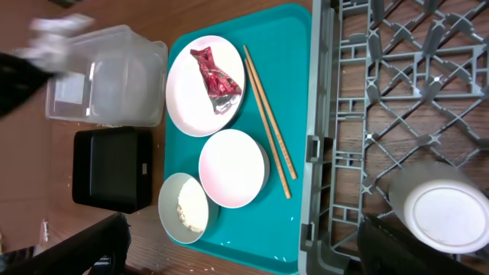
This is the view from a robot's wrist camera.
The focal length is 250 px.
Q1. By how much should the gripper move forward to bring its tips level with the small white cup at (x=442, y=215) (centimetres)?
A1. 7.6 cm

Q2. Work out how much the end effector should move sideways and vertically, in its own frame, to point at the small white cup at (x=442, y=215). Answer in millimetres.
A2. 153 mm to the right, then 63 mm down

